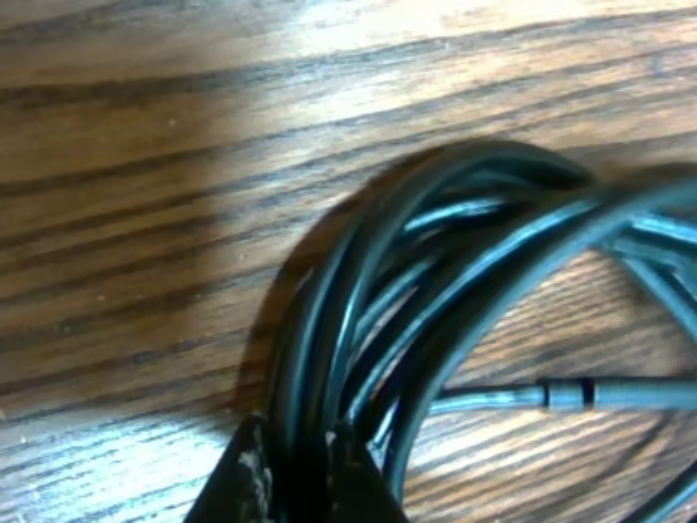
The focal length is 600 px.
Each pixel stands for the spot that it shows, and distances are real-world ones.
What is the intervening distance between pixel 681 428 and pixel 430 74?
106 millimetres

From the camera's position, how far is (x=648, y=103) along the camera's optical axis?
10.9cm

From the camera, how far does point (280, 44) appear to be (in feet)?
0.28

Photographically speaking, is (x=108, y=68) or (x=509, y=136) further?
(x=509, y=136)

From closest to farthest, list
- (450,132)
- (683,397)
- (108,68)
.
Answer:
(108,68)
(450,132)
(683,397)

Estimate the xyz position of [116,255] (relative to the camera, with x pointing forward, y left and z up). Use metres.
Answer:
(0.086, 0.035, 0.001)

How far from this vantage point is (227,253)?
9.2 centimetres

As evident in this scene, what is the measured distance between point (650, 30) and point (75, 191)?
9.8 cm

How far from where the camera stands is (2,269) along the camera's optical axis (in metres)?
0.08

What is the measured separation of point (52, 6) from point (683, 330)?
13.4cm

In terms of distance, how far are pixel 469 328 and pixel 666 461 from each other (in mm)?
77

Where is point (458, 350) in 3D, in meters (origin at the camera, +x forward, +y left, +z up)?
(0.105, -0.019, -0.015)

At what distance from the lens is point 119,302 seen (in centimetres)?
8.9

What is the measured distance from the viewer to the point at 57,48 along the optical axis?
0.245ft

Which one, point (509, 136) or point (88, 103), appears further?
point (509, 136)

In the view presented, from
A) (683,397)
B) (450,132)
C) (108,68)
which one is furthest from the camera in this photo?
(683,397)

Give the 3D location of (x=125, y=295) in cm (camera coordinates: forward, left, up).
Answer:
(8.9, 3.4, -0.5)

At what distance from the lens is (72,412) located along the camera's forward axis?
0.09 metres

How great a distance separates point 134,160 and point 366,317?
0.04 m

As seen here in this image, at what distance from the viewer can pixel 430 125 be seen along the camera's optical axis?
96 mm

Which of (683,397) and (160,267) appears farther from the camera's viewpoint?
(683,397)

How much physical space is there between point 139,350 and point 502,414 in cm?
7.3

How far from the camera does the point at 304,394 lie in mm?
97
